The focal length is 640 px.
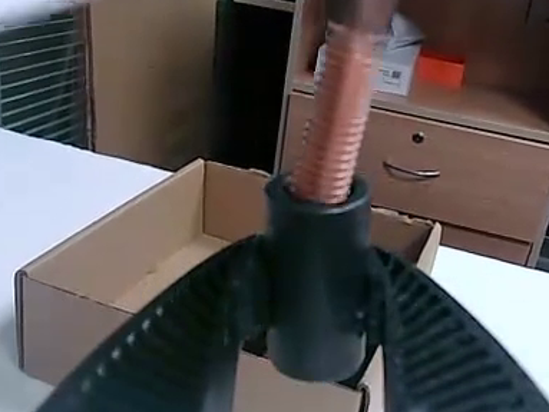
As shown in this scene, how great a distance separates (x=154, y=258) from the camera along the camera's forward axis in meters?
0.374

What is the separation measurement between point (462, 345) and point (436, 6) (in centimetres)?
138.6

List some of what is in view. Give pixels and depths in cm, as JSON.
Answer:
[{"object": "sleeve", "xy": [318, 278], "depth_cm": 12.3}]

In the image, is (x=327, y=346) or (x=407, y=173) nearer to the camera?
(x=327, y=346)

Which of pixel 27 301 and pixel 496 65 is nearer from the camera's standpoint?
pixel 27 301

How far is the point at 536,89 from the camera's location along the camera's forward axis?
134.3 centimetres

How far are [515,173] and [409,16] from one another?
0.460 metres

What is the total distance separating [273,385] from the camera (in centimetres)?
25.0

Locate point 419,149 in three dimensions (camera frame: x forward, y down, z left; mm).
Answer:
(1205, -107, -275)

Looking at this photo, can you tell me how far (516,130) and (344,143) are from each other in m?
1.099

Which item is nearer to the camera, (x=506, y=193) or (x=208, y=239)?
(x=208, y=239)

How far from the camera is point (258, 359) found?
24.8 centimetres

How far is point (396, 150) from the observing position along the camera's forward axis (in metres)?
1.223

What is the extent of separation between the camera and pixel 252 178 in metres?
0.409

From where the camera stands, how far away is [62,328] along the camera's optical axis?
0.947 ft

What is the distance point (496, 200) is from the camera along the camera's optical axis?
3.885ft

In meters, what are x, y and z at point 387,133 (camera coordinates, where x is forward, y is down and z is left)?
(1.218, -0.138, -0.216)
